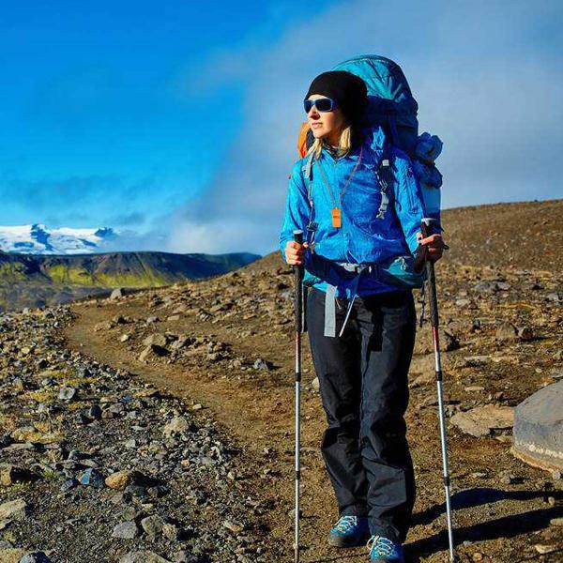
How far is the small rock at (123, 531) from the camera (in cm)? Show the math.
Opposite edges: (113, 530), (138, 530)
Actual span ≈ 20.1 cm
Apparent span = 138 − 113 = 25 px
Focal length ≈ 760 px
Depth = focal length × actual span / apparent span = 760 × 20.1 / 25 = 611.0 cm
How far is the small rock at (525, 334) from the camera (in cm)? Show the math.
Opposite edges: (516, 334), (534, 334)
Actual span ≈ 29.8 cm
Apparent span = 534 − 516 = 18 px
Depth = focal length × actual span / apparent span = 760 × 29.8 / 18 = 1258.2 cm
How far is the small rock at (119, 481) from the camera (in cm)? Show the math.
Opposite edges: (105, 484), (131, 477)
Actual span ≈ 25.1 cm
Apparent span = √((131 − 105)² + (484 − 477)²) = 27 px
Depth = focal length × actual span / apparent span = 760 × 25.1 / 27 = 706.5 cm
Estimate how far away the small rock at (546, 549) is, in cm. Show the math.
Opposite edges: (534, 547), (562, 548)
Actual span ≈ 19.5 cm
Apparent span = √((562 − 534)² + (548 − 547)²) = 28 px
Depth = focal length × actual span / apparent span = 760 × 19.5 / 28 = 529.3 cm
